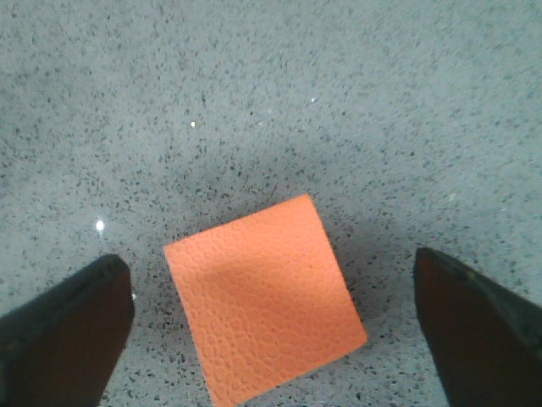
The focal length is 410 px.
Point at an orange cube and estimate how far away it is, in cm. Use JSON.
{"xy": [272, 314], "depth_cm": 14.7}
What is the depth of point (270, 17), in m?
0.27
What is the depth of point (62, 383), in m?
0.07
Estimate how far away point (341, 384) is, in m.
0.20
